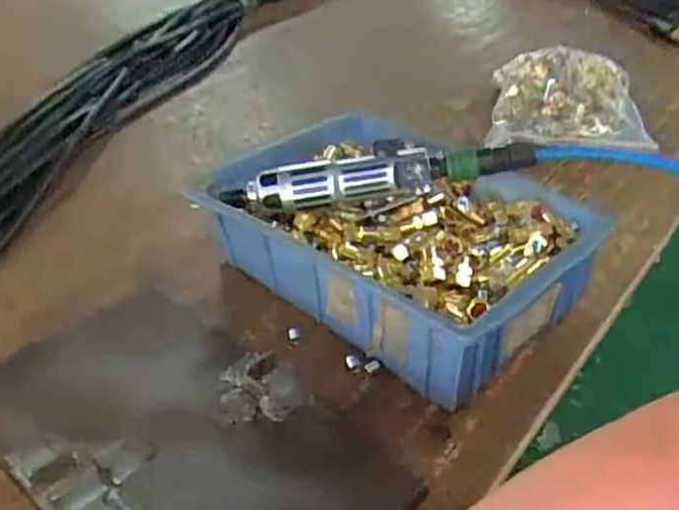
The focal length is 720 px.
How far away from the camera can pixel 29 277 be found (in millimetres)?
633

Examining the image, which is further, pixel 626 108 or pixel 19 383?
pixel 626 108

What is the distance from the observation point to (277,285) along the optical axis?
596mm

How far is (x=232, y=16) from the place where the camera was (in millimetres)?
1110

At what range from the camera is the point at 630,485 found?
335mm

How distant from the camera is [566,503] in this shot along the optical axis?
1.123 feet

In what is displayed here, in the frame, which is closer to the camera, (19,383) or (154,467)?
(154,467)

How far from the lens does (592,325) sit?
0.598 metres

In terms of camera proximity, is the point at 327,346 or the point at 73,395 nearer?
the point at 73,395

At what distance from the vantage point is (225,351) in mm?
548

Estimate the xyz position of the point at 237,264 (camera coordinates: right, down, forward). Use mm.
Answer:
(-90, 9, 642)

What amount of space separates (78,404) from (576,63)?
709 mm

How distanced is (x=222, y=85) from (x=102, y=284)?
1.282 ft

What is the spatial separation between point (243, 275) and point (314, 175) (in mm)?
116

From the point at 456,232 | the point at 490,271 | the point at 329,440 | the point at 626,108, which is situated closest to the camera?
the point at 329,440

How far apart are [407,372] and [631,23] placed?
34.94 inches

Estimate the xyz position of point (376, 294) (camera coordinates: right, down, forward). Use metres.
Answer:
(0.026, 0.028, 0.502)

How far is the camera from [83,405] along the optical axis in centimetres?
50.4

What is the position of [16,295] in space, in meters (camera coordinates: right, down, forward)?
(-0.274, 0.035, 0.625)

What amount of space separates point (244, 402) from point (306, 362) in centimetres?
7.7

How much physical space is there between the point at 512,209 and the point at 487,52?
54.6 centimetres

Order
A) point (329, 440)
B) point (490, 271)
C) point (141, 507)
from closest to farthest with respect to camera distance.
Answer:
point (141, 507) → point (329, 440) → point (490, 271)

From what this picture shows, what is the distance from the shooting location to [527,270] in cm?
53.8
